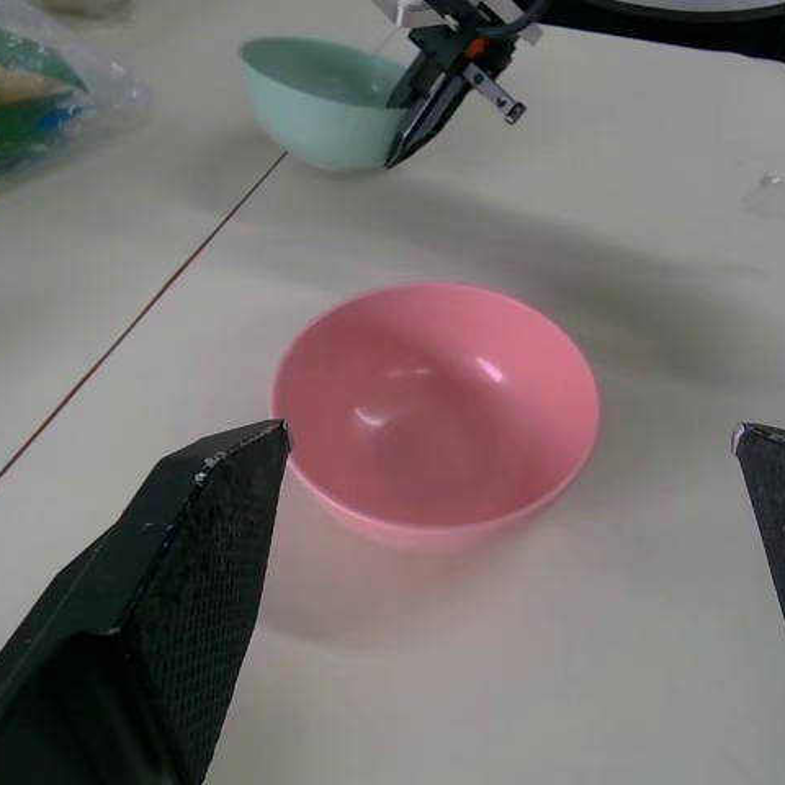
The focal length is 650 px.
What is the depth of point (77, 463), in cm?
26.6
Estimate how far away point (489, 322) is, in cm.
29.0
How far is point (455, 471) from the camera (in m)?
0.275
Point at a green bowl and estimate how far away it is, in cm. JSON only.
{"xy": [318, 102], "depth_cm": 36.0}
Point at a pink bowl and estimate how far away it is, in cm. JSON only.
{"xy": [435, 409], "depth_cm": 29.3}
